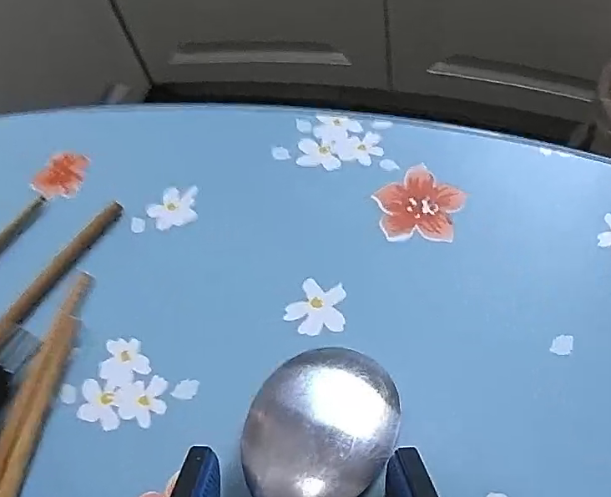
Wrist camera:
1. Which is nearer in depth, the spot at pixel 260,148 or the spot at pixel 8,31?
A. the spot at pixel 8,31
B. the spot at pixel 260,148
B
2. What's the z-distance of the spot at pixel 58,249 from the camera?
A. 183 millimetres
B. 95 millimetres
A
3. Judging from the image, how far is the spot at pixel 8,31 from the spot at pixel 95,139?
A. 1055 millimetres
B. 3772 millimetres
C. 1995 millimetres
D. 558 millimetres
D
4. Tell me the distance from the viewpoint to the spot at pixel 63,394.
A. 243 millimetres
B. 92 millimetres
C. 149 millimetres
C
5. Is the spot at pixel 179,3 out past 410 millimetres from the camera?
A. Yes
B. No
A
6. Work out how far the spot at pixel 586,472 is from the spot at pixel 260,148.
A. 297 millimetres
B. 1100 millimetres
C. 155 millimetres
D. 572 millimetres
C
